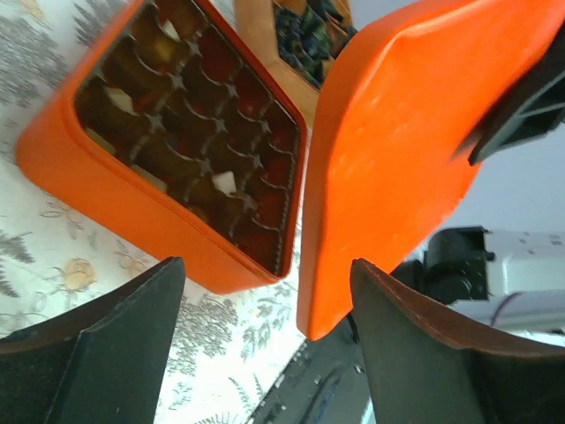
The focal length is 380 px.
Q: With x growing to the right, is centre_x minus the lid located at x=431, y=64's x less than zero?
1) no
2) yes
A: 2)
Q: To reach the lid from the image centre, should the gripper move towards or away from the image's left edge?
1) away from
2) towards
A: 1)
